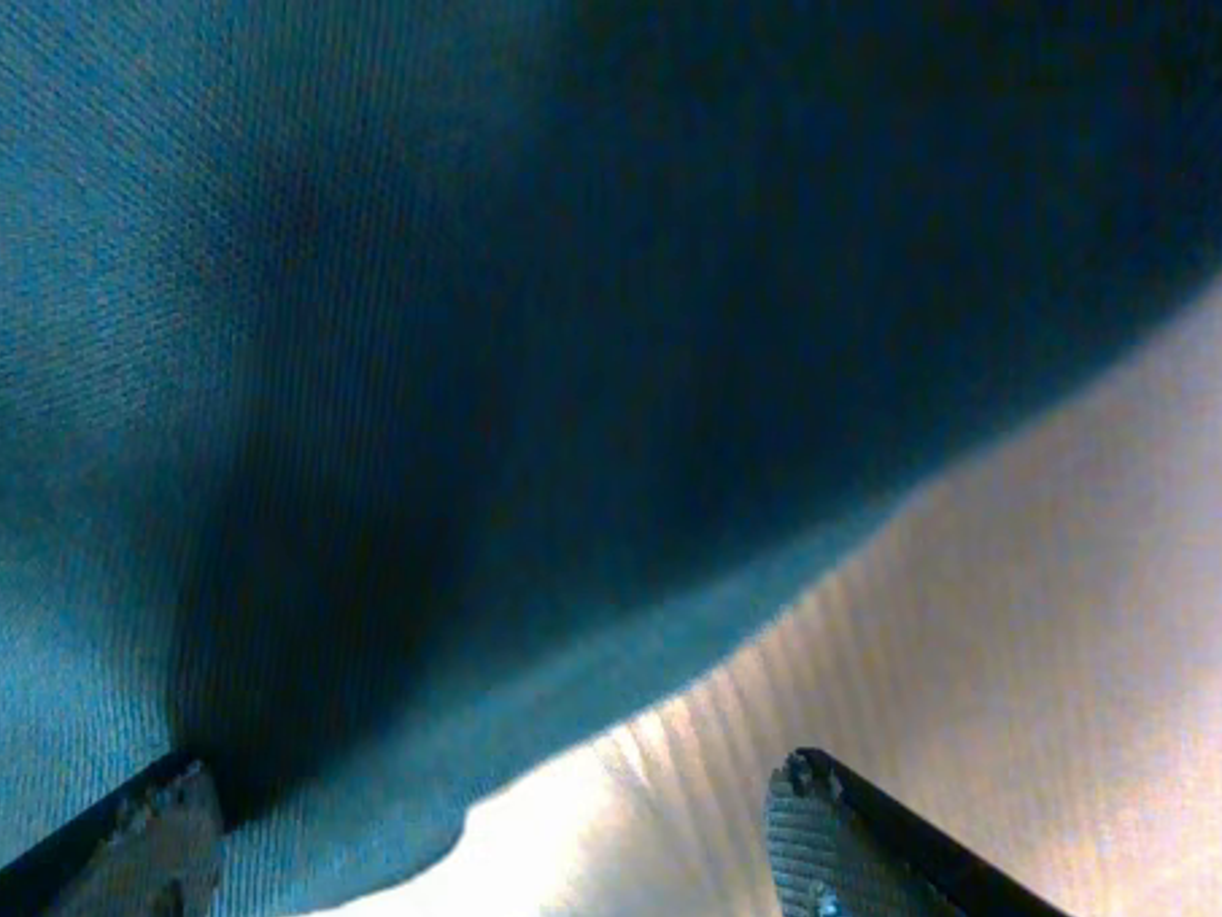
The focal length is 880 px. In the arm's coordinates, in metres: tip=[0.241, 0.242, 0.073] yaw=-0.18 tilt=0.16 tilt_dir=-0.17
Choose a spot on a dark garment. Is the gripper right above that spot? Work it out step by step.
Dark garment: pixel (289, 373)
Where the gripper would land: (430, 492)
Gap right in the image ≈ -0.024 m
Gap up in the image ≈ 0.023 m
Image right, in the arm's axes = (cos(yaw), sin(yaw)) = (cos(-0.18), sin(-0.18)) = (0.984, -0.179)
Image up, in the arm's axes = (-sin(yaw), cos(yaw)) = (0.179, 0.984)
Move = gap right × image right + gap up × image up = -0.024 × (0.984, -0.179) + 0.023 × (0.179, 0.984) = (-0.019, 0.027) m
New position = tip + move = (0.241, 0.242) + (-0.019, 0.027) = (0.222, 0.269) m
Distance to move = √((-0.019)² + 0.027²) = 0.033 m
Lined up (within 0.02 m)? 0.033 ≥ 0.02, so no
